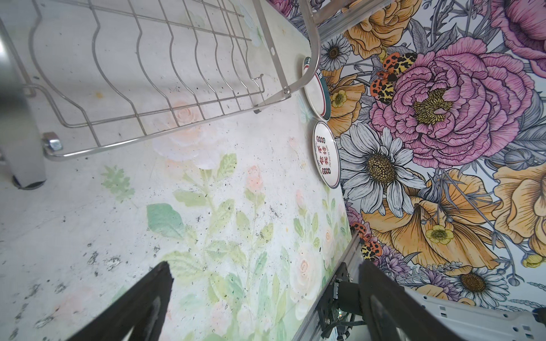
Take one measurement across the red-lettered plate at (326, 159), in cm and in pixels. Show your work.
Actual span ~ 20.0 cm
Edge pixels: (319, 121), (332, 188)
Span in pixels = sqrt((332 - 319)**2 + (188 - 121)**2) = 68 px
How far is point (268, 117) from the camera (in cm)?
41.3
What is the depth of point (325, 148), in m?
0.632
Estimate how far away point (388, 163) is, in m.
0.683
